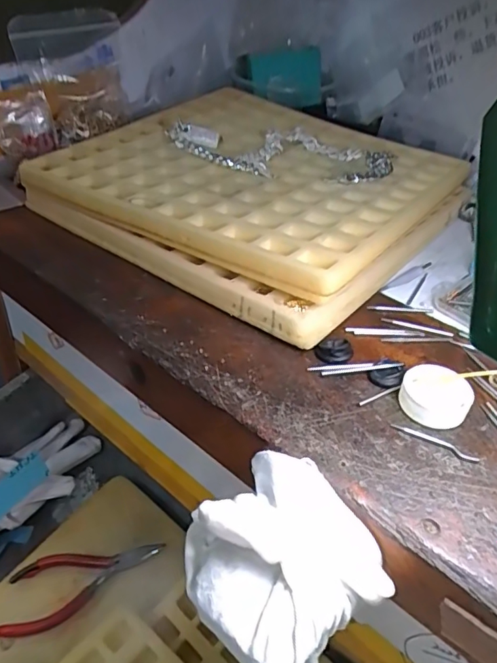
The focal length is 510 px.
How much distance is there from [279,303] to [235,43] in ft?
1.231

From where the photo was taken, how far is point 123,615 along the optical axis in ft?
1.212

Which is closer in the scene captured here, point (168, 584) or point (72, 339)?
point (72, 339)

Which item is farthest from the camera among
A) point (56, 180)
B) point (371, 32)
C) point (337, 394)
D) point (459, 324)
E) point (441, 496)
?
point (371, 32)

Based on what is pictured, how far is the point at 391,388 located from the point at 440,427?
0.097ft

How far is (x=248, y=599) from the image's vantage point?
0.626ft

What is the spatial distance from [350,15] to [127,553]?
0.559 metres

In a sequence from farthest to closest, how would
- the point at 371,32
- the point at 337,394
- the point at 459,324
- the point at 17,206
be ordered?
1. the point at 371,32
2. the point at 17,206
3. the point at 459,324
4. the point at 337,394

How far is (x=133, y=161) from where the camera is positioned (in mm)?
390

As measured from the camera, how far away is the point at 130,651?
34.8 centimetres

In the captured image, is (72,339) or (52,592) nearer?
(72,339)

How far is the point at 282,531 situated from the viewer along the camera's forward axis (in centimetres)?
20.0

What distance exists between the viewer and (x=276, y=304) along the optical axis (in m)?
0.280

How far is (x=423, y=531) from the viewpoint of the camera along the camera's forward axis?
7.83 inches

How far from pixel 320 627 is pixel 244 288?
17.2 centimetres

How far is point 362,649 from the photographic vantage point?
0.930 ft

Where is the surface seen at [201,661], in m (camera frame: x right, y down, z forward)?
(-0.033, 0.232, 0.360)

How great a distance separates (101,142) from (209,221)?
0.153 metres

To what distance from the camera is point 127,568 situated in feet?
1.370

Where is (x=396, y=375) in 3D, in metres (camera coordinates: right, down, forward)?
(0.075, 0.022, 0.259)

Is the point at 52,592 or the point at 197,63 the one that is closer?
the point at 52,592

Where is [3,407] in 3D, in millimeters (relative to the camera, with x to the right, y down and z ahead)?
(-227, 70, 474)

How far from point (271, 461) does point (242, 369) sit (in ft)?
0.192
